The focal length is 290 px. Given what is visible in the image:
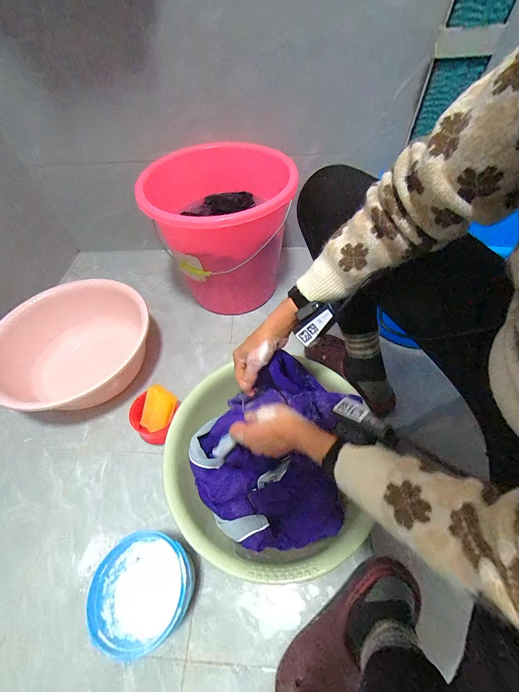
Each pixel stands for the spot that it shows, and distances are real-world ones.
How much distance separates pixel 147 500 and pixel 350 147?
100.5 cm

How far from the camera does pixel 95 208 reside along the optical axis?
0.895 metres

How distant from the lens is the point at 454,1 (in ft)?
1.709

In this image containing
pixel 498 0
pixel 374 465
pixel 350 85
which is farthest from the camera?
pixel 350 85

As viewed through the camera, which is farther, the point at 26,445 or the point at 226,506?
the point at 26,445

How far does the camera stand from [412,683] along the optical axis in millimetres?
254

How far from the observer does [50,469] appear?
0.597 m

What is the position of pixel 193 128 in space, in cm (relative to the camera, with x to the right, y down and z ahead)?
(-17.9, -59.5, 77.9)

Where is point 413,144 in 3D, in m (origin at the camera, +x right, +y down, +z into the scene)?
(0.155, -0.204, 0.288)

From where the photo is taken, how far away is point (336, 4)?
0.590m

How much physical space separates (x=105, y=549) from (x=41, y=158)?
3.036 feet

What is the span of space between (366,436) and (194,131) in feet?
2.947

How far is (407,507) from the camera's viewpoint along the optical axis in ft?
0.750

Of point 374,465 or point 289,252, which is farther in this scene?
point 289,252

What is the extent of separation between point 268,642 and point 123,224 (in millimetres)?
1123

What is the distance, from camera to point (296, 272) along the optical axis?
0.916 metres

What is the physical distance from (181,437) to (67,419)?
0.333 m

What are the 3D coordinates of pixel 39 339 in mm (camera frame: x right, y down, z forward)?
(-553, -17, 718)

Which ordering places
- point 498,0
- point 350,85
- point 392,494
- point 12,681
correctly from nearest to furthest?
point 392,494
point 12,681
point 498,0
point 350,85

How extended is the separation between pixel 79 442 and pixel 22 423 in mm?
154

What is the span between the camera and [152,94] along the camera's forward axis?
61.9 cm

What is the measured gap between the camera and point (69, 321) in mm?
739

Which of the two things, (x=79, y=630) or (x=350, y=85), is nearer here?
(x=79, y=630)
